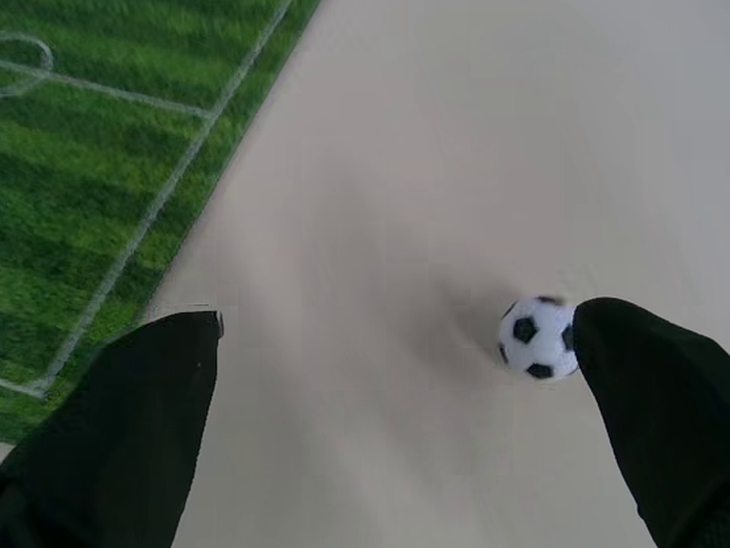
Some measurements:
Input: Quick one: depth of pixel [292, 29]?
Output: 21.5 centimeters
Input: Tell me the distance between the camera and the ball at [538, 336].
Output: 12.9 centimeters
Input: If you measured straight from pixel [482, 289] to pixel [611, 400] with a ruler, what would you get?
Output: 7.5 centimeters
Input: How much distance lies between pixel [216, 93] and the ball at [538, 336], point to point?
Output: 14.5 centimeters
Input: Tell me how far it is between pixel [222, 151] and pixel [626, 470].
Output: 15.5 centimeters
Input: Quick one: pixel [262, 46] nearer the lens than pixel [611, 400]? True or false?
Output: false
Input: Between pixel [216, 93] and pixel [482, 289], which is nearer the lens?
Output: pixel [482, 289]
